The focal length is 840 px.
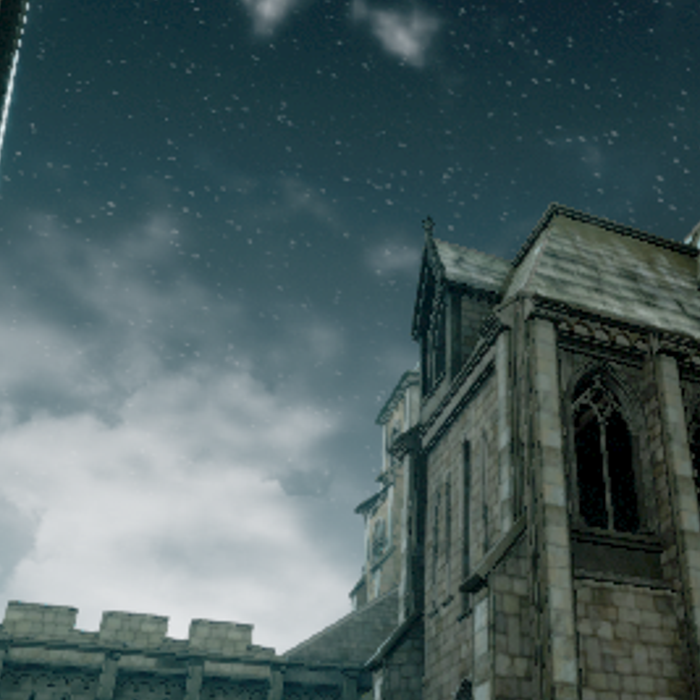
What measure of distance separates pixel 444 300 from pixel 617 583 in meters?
12.2

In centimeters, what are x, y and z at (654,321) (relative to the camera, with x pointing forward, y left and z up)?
(2016, -765, 68)

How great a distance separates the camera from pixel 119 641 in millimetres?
30521

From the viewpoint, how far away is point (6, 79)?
18.5 m

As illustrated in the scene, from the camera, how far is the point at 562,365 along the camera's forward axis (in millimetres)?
18635

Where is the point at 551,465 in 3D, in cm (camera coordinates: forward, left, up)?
(1616, -409, -234)

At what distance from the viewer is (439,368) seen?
2539cm

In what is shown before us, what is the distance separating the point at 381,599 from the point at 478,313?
15.1 meters

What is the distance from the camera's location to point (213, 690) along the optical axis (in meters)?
30.4

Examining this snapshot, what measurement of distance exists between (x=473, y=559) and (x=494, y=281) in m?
9.57

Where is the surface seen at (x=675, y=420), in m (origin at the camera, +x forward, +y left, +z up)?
(17.86, -7.36, -1.61)

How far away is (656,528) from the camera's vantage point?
1687 cm

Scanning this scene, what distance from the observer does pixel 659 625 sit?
602 inches

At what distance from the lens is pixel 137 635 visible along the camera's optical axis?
1210 inches

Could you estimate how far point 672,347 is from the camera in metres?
18.7
